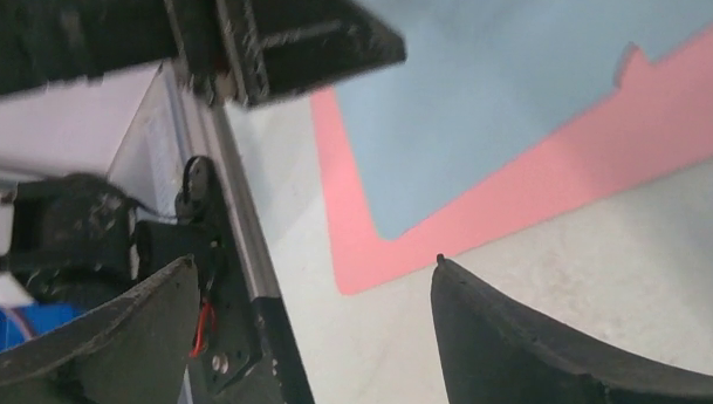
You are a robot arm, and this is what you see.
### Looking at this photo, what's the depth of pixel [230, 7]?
I'd estimate 185 mm.

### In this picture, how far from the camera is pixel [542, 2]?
Maybe 234 mm.

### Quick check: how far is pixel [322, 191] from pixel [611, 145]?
Somewhere around 179 mm.

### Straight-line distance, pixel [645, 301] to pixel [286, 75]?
I get 162 mm.

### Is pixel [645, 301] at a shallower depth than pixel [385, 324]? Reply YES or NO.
YES

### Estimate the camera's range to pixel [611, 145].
I'd say 202 mm.

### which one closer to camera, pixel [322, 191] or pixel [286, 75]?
Pixel [286, 75], I think.

